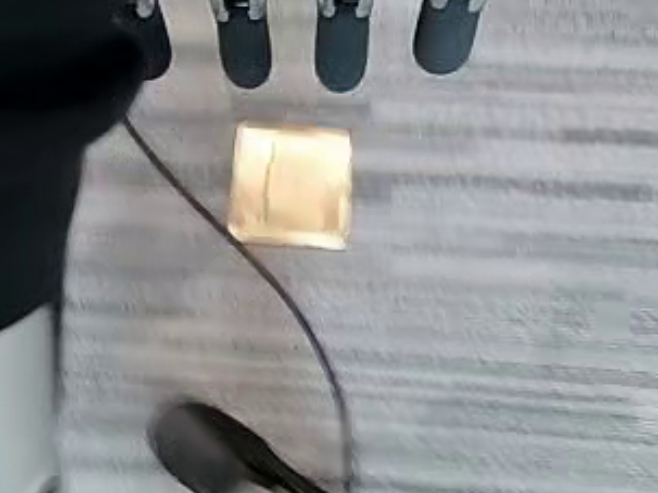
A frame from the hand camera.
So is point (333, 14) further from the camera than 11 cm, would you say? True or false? True.
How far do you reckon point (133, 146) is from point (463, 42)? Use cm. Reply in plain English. I get 45.6 cm.
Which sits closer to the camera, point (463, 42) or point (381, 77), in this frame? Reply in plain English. The closer one is point (463, 42).
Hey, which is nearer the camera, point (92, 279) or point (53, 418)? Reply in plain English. I'd say point (53, 418).
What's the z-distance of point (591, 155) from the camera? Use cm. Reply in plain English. Depth: 61.4 cm.
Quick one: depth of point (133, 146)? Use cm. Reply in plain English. The camera is 59.0 cm from point (133, 146).
